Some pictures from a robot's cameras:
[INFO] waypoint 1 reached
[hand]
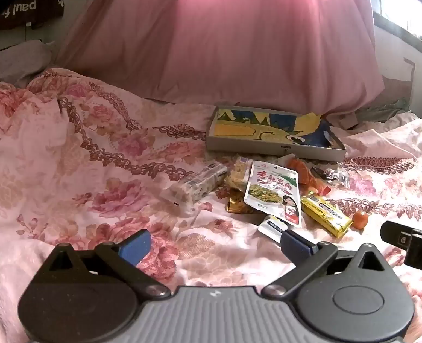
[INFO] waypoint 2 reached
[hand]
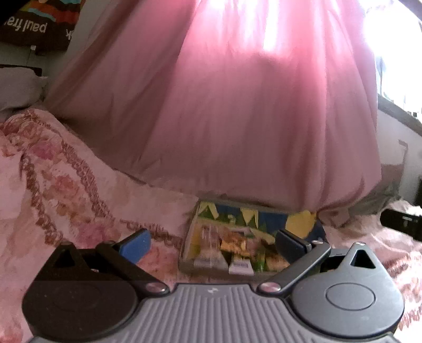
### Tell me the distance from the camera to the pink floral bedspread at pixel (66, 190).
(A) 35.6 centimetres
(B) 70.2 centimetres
(A) 35.6 centimetres

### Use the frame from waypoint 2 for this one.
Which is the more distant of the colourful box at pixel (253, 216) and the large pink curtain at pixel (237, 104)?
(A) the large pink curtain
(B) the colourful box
(A) the large pink curtain

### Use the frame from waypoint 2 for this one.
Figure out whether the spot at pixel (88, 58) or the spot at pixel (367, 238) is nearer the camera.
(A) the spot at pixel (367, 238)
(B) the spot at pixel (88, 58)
(A) the spot at pixel (367, 238)

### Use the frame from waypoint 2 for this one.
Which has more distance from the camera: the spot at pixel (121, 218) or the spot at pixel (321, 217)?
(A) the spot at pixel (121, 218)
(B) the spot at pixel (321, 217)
(B) the spot at pixel (321, 217)

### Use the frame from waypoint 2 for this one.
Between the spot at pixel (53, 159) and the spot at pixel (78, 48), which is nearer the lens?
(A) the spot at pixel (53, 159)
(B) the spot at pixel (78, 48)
(A) the spot at pixel (53, 159)

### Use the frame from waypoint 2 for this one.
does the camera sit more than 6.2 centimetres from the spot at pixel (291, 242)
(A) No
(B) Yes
(B) Yes

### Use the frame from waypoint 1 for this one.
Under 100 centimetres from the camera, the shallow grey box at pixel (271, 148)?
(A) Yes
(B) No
(A) Yes

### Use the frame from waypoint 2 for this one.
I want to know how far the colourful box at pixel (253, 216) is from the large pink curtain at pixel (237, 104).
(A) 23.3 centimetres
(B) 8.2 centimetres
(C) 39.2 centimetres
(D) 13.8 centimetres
(C) 39.2 centimetres

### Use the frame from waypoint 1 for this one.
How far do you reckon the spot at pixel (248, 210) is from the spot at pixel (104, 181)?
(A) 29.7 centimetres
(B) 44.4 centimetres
(A) 29.7 centimetres

